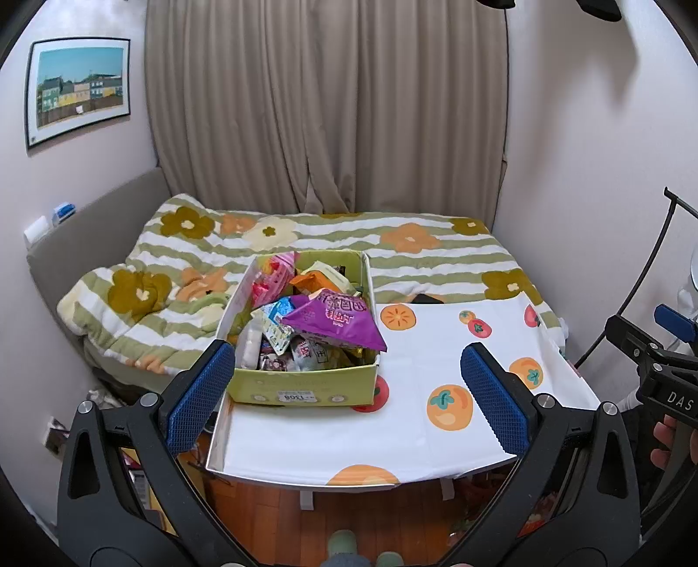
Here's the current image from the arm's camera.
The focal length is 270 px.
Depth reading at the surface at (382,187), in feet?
5.1
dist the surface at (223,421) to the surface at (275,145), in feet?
4.6
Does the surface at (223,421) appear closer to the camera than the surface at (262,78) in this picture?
Yes.
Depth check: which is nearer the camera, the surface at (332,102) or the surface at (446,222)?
surface at (332,102)
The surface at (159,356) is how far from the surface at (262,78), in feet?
4.6
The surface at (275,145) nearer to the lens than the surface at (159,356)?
No.
